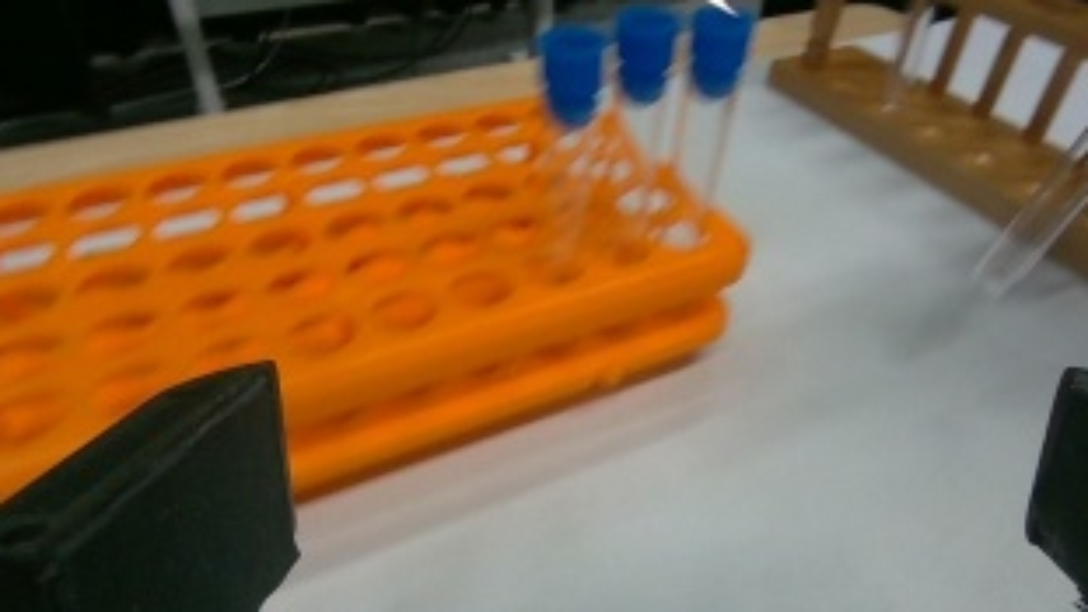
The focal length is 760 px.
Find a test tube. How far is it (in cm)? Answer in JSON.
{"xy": [575, 43], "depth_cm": 17.4}
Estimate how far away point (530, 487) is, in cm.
22.5
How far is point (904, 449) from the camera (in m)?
0.244
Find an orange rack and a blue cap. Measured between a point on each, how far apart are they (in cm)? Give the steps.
Orange rack: pixel (334, 253), depth ~ 22.2 cm
Blue cap: pixel (645, 26), depth ~ 18.3 cm
Gap across the image ~ 10.1 cm
Depth gap = 22.2 - 18.3 = 3.9 cm
Total distance = sqrt(gap across the image**2 + depth gap**2) = sqrt(10.1**2 + 3.9**2) = 10.8 cm
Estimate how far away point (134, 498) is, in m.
0.062
